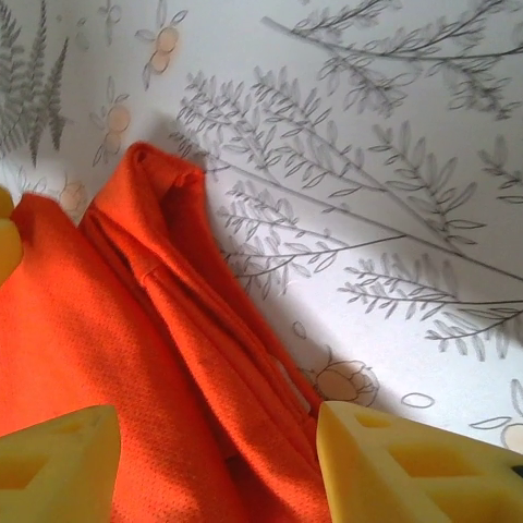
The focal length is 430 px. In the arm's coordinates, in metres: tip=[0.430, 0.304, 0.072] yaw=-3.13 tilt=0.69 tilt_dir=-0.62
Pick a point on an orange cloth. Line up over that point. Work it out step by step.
Orange cloth: at (124, 311)
Spot straight below the gripper: (310, 361)
Error right in the image ≈ -0.049 m
Error up in the image ≈ 0.018 m
Image right, in the arm's axes = (cos(yaw), sin(yaw)) = (cos(-3.13), sin(-3.13)) = (-1.000, -0.012)
Image up, in the arm's axes = (-sin(yaw), cos(yaw)) = (0.012, -1.000)
Move = error right × image right + error up × image up = -0.049 × (-1.000, -0.012) + 0.018 × (0.012, -1.000) = (0.049, -0.017) m
Goal = tip + move = (0.430, 0.304) + (0.049, -0.017) = (0.479, 0.287) m
Distance to move = √(0.049² + (-0.017)²) = 0.052 m
Already lined up (within 0.02 m)? 0.052 ≥ 0.02, so no
